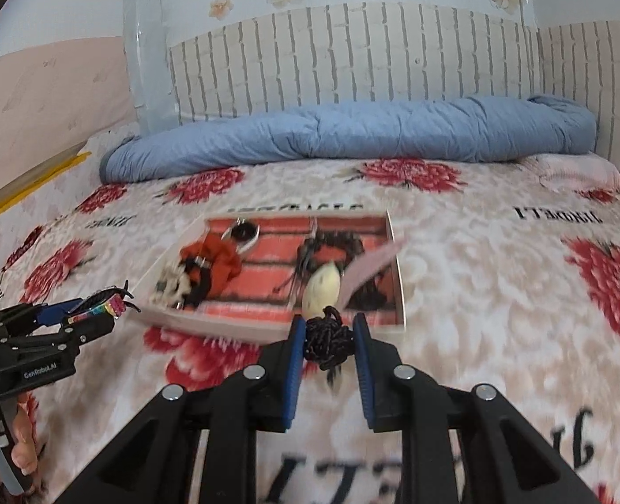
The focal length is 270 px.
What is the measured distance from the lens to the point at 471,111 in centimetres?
65.4

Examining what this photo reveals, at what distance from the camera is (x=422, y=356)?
0.226 m

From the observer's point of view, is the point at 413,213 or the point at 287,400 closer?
the point at 287,400

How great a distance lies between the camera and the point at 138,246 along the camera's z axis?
1.555ft

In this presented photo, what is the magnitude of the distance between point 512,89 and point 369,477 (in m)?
1.442

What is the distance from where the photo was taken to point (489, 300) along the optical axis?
10.20 inches

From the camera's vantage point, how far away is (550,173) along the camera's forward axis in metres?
0.514

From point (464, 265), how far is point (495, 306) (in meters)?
0.078

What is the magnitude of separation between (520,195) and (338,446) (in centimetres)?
62.0

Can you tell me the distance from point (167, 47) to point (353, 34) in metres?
0.941

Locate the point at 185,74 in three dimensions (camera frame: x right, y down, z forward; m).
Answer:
(-0.648, -0.887, 1.059)

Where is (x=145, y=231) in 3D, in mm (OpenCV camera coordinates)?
(-368, -45, 527)

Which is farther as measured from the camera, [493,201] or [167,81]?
[167,81]

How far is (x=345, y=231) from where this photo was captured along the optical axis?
1.403ft

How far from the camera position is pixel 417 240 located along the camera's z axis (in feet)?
1.246

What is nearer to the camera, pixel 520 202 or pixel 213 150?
pixel 520 202

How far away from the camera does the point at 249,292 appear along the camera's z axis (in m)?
0.332

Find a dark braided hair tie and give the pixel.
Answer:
[329, 342]
